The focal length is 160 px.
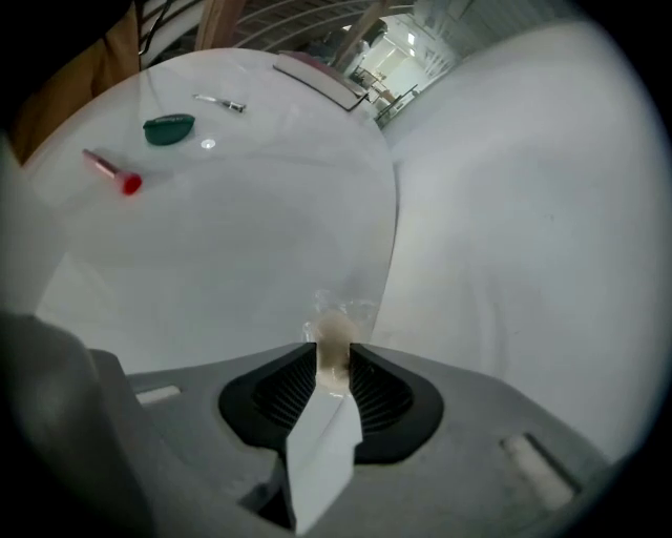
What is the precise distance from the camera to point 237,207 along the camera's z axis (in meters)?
0.127

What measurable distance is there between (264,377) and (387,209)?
0.777 feet

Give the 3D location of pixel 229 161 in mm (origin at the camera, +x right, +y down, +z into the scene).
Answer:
(-110, -110, 133)

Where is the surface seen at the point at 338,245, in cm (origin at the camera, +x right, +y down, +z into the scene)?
(0.6, -2.0, 16.4)

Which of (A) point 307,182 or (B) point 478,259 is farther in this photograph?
(A) point 307,182

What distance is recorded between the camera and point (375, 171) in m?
0.249

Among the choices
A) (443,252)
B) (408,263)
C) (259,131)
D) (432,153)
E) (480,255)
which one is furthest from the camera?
(432,153)

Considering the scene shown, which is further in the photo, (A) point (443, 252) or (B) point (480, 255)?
(A) point (443, 252)

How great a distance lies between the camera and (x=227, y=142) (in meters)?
0.136

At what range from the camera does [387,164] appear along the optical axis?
286mm

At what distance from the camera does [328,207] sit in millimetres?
173

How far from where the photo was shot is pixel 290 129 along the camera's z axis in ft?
0.616

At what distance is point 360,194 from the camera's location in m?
0.207

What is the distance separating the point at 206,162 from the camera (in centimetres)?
12.0

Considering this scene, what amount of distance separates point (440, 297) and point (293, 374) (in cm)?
10.8

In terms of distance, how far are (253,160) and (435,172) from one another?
0.228 meters

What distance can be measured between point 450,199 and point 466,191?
0.018 m

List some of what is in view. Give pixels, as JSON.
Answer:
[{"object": "tube", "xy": [113, 173]}]
